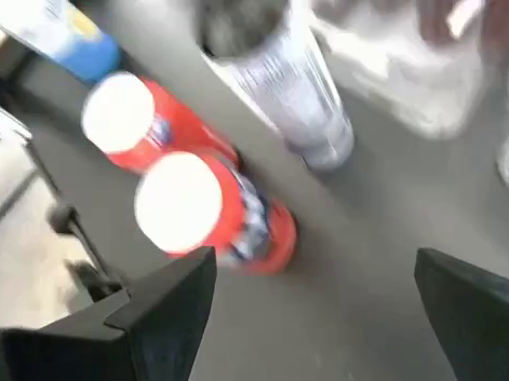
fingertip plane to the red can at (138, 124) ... 14.7 centimeters
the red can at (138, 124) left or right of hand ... left
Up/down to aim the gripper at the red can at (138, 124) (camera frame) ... up
